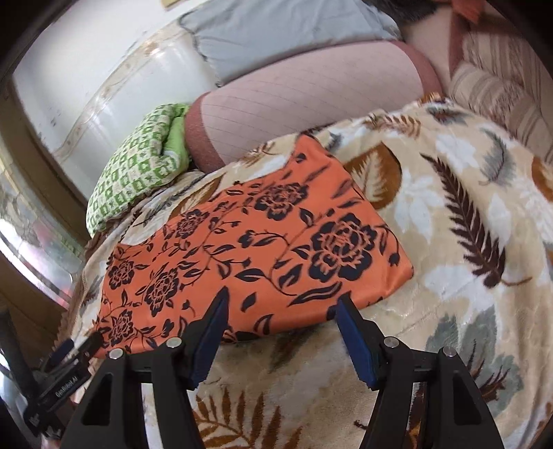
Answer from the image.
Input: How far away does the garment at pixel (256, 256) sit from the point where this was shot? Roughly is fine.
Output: about 24 centimeters
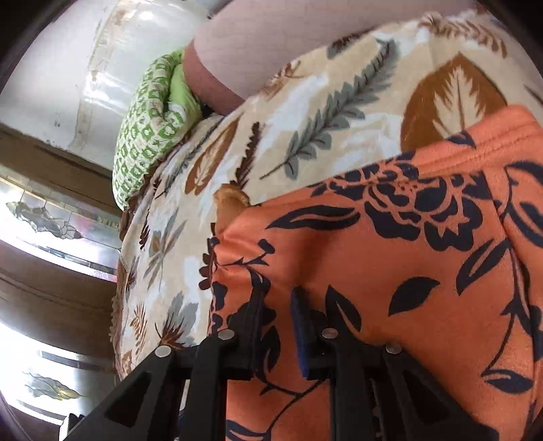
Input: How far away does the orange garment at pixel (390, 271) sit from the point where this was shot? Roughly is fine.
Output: about 9 centimeters
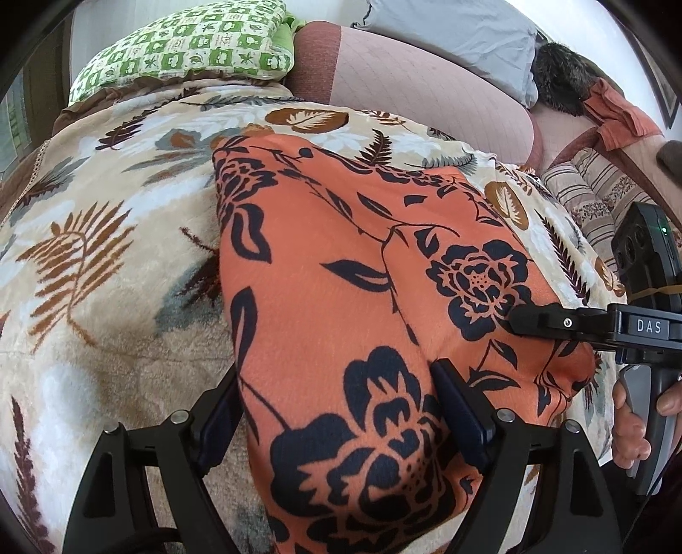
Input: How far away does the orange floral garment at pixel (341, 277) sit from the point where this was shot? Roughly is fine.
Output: about 9 centimeters
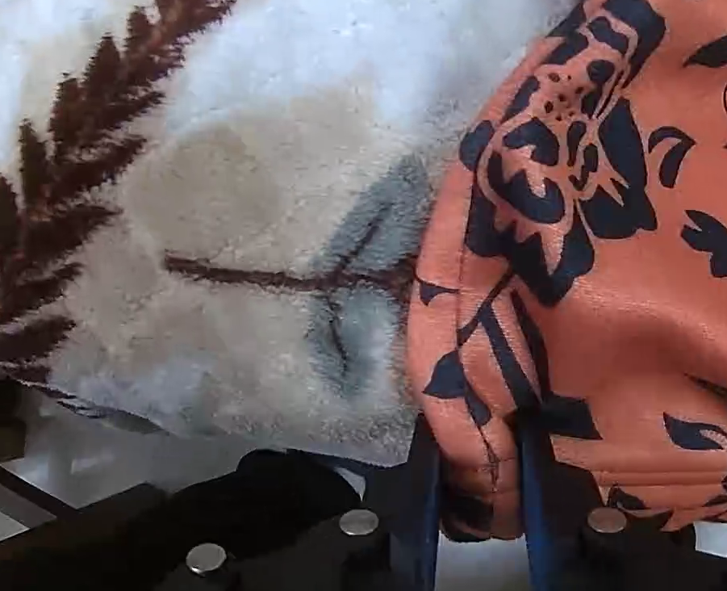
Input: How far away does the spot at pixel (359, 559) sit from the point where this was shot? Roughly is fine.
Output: about 7 centimeters
